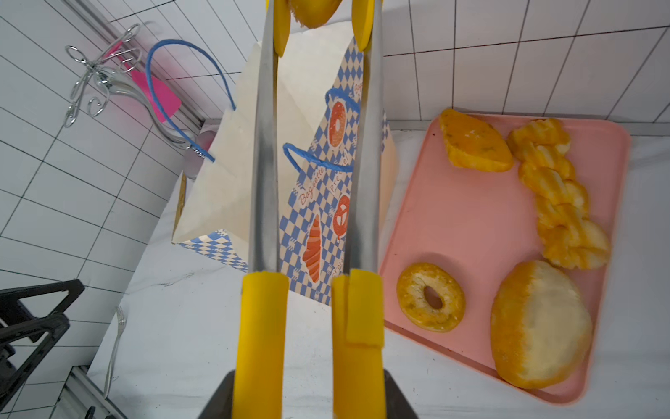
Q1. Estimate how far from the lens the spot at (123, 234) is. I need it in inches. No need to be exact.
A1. 29

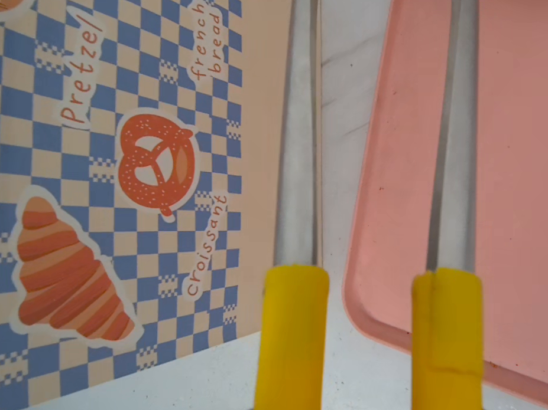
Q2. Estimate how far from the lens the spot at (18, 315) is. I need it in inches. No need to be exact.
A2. 8

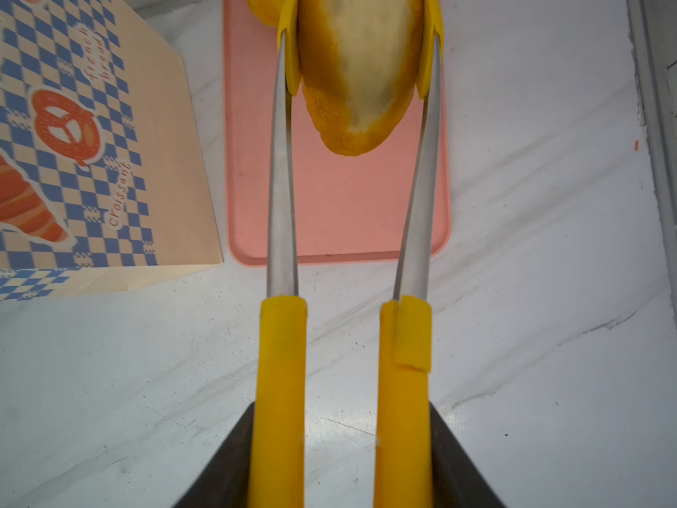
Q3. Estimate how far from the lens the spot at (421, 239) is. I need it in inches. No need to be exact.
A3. 3

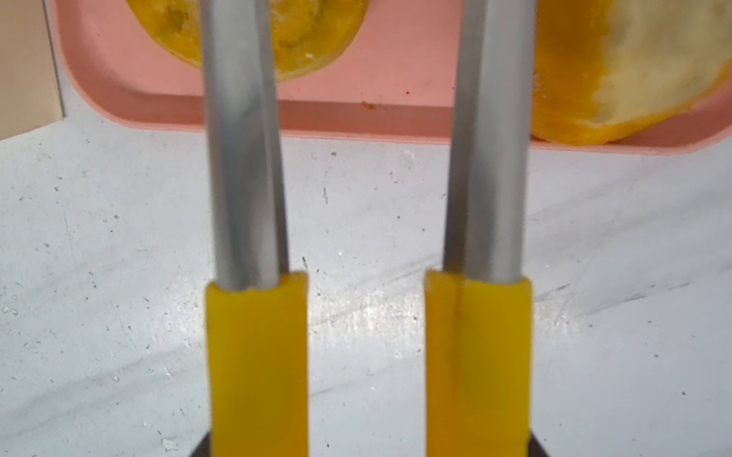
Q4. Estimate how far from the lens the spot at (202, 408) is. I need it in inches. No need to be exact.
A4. 11

